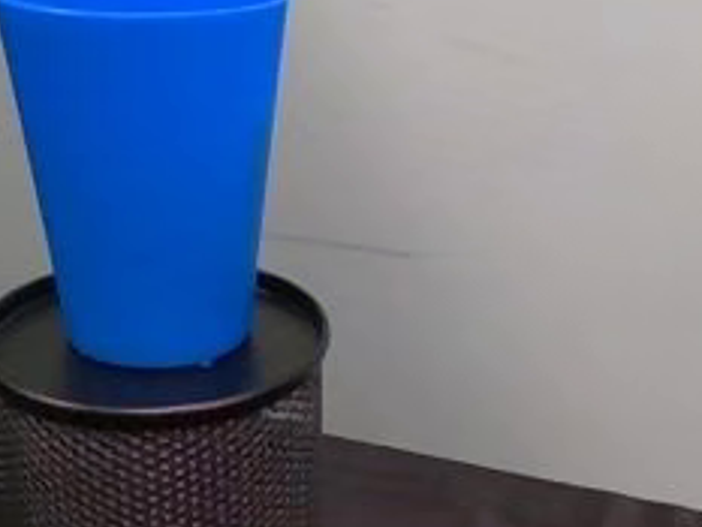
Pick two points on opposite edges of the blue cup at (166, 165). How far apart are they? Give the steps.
Physical size ≈ 5.0 cm
Endpoints: (31, 165), (266, 165)
Apparent size = 266 - 31 = 235 px
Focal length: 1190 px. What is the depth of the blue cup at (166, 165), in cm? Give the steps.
Depth = focal length × physical size / apparent size = 1190 × 5.0 / 235 = 25.3 cm
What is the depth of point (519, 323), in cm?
73.7
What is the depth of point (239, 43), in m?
0.237
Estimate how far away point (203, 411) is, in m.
0.253
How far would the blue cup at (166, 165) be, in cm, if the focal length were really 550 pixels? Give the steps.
Depth = focal length × physical size / apparent size = 550 × 5.0 / 235 = 11.7 cm
